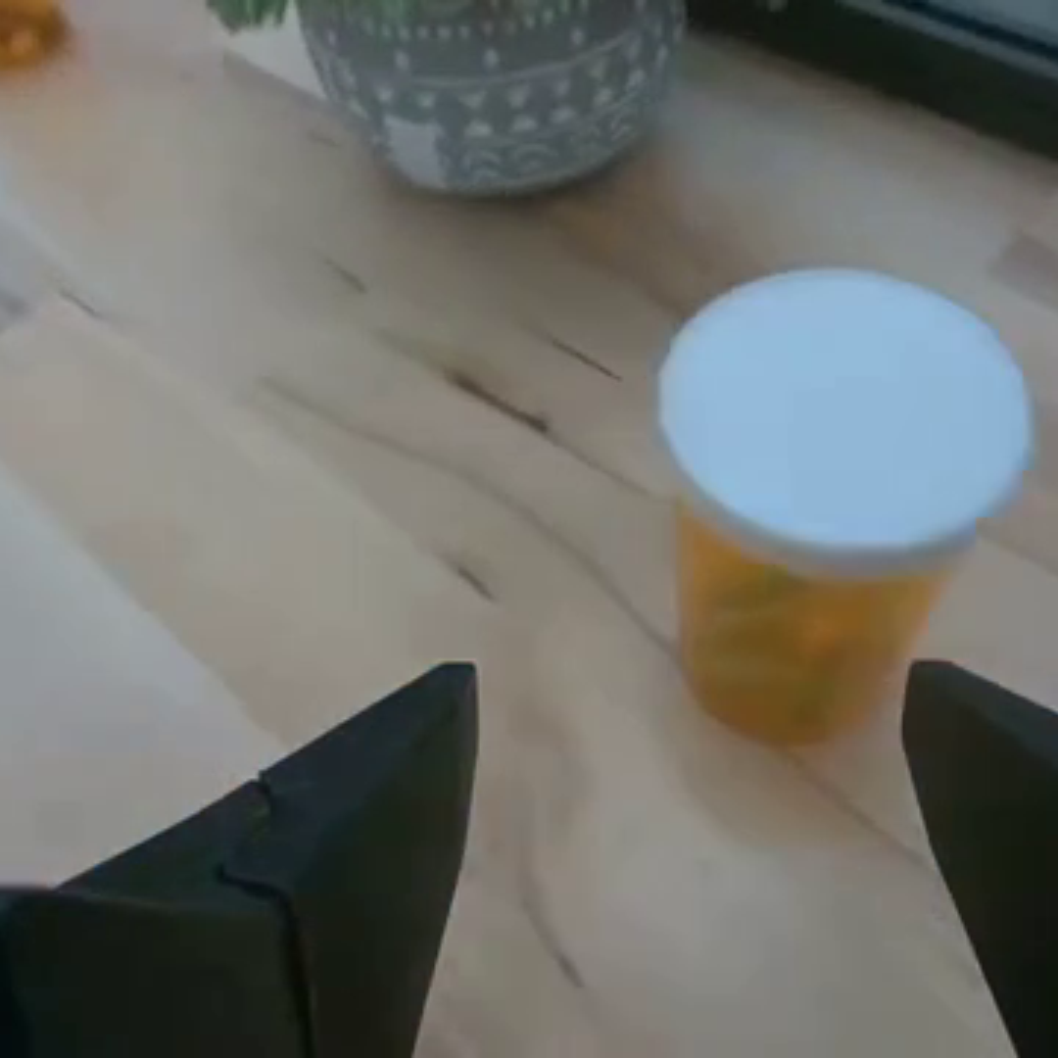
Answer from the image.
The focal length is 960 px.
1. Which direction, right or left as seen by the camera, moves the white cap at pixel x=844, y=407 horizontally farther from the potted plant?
right
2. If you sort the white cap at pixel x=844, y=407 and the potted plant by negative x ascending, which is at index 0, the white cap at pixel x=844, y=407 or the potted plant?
the white cap
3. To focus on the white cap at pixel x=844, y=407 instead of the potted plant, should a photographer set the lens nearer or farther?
nearer
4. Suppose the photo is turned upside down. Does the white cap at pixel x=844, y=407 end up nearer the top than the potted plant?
yes
